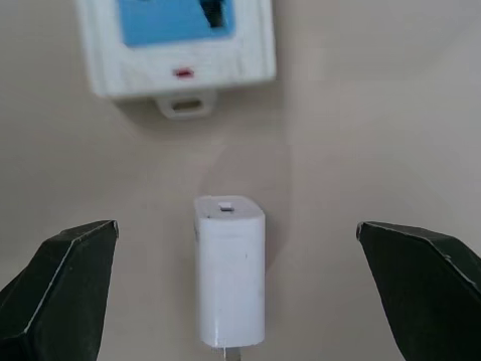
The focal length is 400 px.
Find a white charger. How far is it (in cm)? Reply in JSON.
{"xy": [230, 272], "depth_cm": 13.3}
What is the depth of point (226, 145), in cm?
15.9
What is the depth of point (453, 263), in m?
0.070
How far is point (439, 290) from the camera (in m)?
0.072
